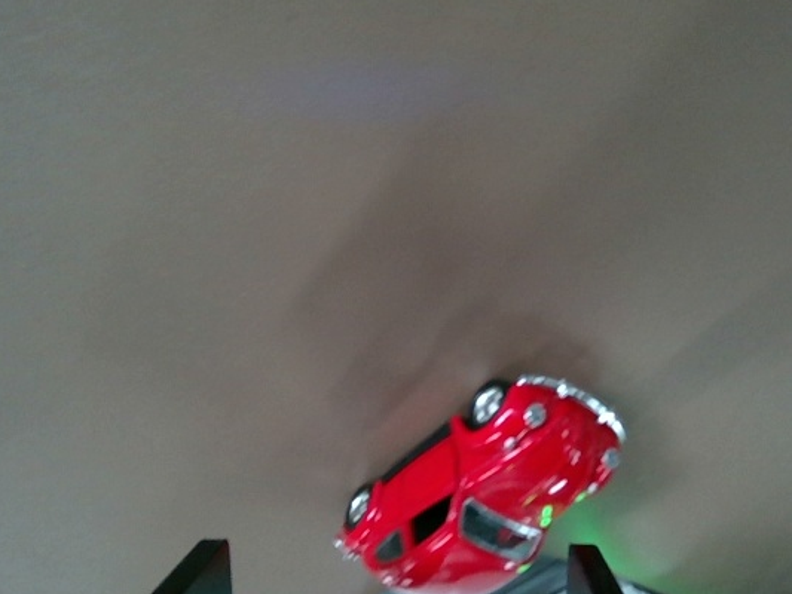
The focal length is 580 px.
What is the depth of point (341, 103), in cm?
12.2
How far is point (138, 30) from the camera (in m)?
0.111
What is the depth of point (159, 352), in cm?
16.4
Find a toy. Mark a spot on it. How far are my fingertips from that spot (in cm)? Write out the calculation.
Where the fingertips would meet: pixel (404, 556), depth ≈ 16.4 cm
Toy: pixel (453, 521), depth ≈ 16.7 cm
Forward = object depth - fingertip depth = 16.7 - 16.4 = 0.3 cm
Right of the fingertips ≈ 1.4 cm
Down from the fingertips ≈ -0.9 cm
Total distance = √(forward² + right² + down²) = √(0.3² + 1.4² + (-0.9)²) = 1.7 cm
